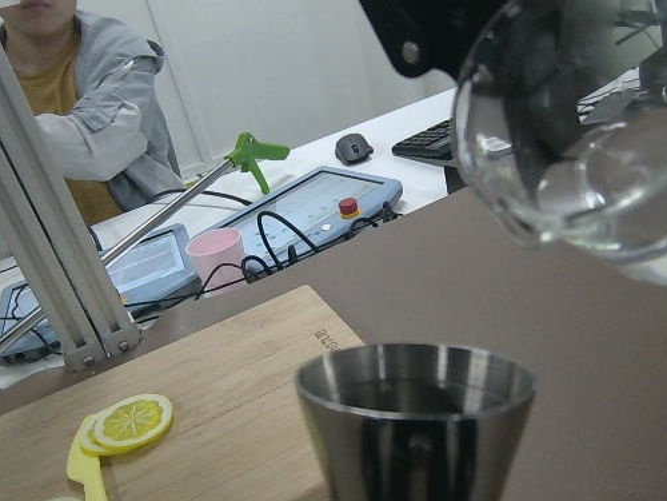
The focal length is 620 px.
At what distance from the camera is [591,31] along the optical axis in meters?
0.112

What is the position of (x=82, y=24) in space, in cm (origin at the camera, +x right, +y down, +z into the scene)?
(-49.3, -44.3, 125.6)

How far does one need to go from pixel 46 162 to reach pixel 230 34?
6.888ft

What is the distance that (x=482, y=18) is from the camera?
137 mm

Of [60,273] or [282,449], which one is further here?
[60,273]

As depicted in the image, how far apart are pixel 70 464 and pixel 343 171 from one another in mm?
743

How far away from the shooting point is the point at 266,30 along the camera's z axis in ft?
8.268

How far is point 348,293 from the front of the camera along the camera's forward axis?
0.605 meters

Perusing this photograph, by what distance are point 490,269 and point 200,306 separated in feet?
0.957

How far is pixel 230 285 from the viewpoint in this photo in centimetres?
81.6

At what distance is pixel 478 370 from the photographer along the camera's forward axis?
0.413 ft

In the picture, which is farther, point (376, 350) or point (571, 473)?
point (571, 473)

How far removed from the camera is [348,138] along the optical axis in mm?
1258

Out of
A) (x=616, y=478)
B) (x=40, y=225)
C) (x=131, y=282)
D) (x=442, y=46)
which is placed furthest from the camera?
(x=131, y=282)

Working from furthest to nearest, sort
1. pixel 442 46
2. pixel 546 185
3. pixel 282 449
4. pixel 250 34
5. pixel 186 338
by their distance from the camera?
1. pixel 250 34
2. pixel 186 338
3. pixel 282 449
4. pixel 442 46
5. pixel 546 185

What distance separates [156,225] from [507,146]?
91.4 centimetres

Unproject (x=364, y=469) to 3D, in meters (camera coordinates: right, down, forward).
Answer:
(0.005, 0.037, 0.104)

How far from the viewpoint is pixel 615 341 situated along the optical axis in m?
0.459

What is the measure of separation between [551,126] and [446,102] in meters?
1.387

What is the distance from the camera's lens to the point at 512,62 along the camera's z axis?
120 millimetres

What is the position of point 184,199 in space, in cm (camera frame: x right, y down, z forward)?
(-24.1, -8.2, 102.5)

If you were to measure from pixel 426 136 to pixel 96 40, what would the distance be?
67.9cm
